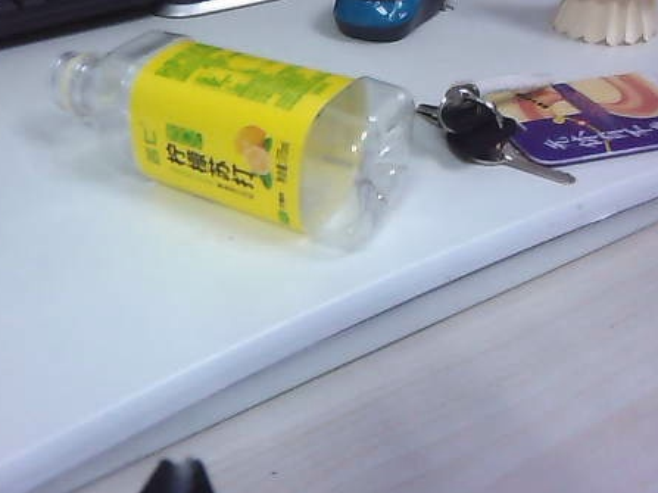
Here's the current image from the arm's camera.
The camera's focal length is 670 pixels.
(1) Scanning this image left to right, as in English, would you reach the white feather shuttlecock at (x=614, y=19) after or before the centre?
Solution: after
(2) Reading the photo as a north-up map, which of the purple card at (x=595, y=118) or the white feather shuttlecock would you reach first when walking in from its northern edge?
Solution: the white feather shuttlecock
